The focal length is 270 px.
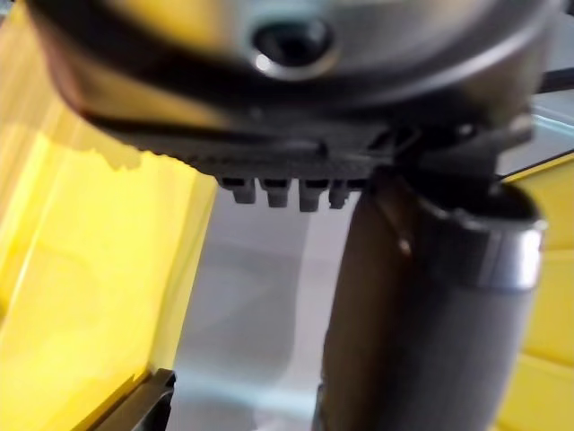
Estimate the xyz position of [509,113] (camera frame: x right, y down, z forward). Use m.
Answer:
(0.041, -0.023, 0.053)

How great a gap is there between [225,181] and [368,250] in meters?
0.07

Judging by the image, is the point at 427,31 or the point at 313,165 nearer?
the point at 427,31

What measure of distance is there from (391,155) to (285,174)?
0.101 feet

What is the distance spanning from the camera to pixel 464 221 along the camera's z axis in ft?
0.14

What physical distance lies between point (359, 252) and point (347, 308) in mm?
14

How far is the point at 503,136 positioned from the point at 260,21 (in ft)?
0.17

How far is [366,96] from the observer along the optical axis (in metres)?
0.05

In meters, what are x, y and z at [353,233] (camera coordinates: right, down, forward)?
(0.013, 0.001, 0.064)

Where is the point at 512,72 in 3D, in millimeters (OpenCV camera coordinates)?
(38, -28, 47)

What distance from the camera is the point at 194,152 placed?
61 millimetres

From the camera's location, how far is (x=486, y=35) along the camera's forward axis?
42mm

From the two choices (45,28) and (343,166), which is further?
(343,166)

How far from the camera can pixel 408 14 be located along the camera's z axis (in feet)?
0.14

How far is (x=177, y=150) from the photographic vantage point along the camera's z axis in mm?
60

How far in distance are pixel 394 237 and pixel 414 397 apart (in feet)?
0.10

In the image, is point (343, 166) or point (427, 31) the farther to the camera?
point (343, 166)

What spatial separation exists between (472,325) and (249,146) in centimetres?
5.4

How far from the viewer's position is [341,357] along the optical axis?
0.07m

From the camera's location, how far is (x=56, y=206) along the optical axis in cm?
14.5

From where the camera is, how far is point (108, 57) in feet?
0.14
